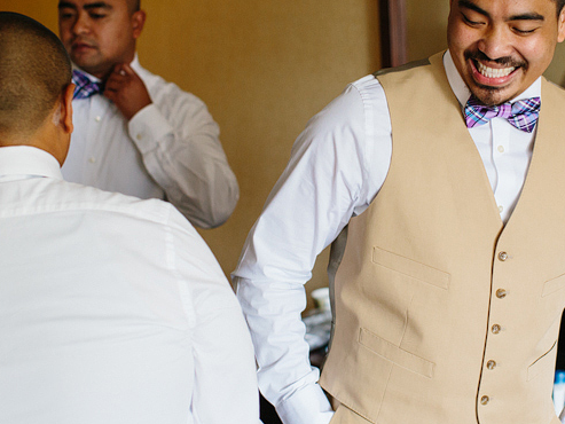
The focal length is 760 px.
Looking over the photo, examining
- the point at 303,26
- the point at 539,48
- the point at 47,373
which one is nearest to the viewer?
the point at 47,373

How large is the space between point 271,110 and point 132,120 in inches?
30.8

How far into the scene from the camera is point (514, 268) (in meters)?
1.29

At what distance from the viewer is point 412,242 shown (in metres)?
1.28

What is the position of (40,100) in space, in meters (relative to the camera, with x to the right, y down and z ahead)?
(-0.34, -0.16, 1.09)

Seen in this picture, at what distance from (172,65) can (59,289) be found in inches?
102

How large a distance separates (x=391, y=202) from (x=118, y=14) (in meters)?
1.32

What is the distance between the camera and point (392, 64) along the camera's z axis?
7.71 ft

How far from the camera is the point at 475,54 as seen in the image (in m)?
1.29

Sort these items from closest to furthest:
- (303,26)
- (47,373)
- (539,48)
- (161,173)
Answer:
(47,373)
(539,48)
(161,173)
(303,26)

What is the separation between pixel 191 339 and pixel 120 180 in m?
1.34

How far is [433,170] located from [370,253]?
0.18 meters

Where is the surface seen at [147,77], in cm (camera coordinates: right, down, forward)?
(-42, -42, 242)

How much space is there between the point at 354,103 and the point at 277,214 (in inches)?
9.3

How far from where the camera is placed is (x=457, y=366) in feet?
4.25

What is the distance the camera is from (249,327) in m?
1.43

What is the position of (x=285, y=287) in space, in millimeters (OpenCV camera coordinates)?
(7, 135, 1384)

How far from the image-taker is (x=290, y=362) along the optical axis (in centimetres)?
140

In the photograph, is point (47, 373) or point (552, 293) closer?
point (47, 373)

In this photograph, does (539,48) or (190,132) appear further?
(190,132)

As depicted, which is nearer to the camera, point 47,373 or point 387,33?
point 47,373

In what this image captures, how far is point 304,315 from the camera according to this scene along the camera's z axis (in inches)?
111

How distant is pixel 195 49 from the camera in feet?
10.7
